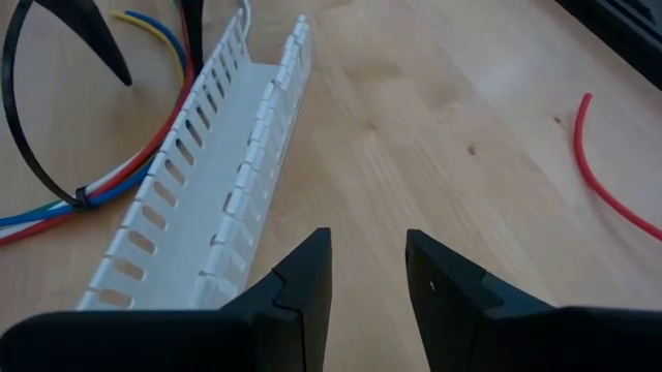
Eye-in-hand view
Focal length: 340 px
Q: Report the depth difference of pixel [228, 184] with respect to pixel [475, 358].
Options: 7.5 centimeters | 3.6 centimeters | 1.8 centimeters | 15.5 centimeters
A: 15.5 centimeters
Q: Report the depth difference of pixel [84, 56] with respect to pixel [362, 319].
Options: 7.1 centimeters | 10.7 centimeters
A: 10.7 centimeters
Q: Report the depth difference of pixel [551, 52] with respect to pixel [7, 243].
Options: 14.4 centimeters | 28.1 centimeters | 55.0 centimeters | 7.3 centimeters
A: 7.3 centimeters
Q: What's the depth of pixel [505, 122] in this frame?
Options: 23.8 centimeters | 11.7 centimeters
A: 23.8 centimeters
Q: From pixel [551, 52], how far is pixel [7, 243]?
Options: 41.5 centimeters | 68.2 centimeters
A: 41.5 centimeters
